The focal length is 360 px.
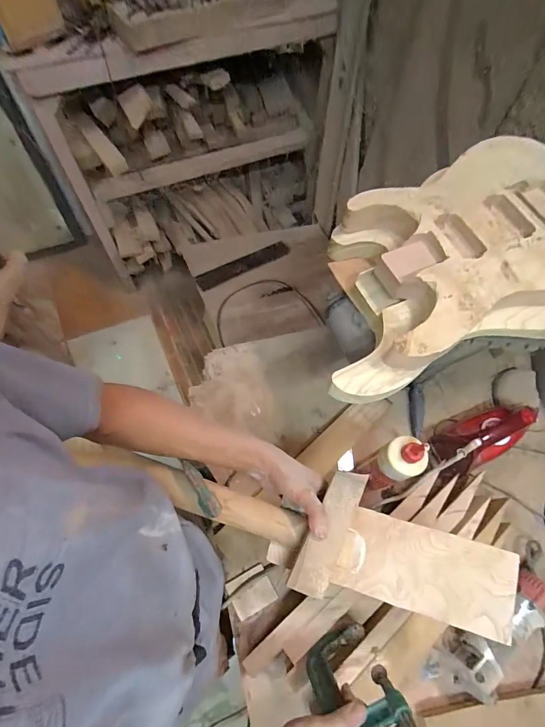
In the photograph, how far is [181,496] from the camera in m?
0.48

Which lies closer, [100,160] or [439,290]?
[439,290]

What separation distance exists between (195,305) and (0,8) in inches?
38.83

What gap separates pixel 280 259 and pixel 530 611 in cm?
126.3

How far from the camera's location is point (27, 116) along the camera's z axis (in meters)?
1.32

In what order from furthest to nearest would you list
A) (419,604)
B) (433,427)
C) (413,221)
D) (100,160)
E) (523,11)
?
(100,160)
(523,11)
(433,427)
(413,221)
(419,604)

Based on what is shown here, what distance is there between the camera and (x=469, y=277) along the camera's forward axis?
49.5 cm

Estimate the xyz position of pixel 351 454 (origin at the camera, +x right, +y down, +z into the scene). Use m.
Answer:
(0.158, 0.190, 0.703)

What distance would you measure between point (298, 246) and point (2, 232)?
1.38m

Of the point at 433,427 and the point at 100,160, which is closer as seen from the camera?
the point at 433,427

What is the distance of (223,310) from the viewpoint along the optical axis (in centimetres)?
137.4

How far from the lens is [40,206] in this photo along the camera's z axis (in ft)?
5.31

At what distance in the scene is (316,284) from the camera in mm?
1438

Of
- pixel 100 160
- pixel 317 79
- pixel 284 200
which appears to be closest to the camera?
pixel 100 160

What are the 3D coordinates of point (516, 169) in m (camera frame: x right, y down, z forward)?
(0.374, -0.289, 0.597)

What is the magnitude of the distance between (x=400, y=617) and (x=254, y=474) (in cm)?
35.2

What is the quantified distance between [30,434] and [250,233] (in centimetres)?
136.6

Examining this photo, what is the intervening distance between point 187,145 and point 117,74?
1.032 feet

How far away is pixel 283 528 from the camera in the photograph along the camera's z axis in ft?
1.52

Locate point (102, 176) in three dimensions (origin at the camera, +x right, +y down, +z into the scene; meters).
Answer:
(-0.568, -0.606, 1.249)

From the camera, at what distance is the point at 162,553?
368 millimetres

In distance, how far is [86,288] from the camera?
1.60 m

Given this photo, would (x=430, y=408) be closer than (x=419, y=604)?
No
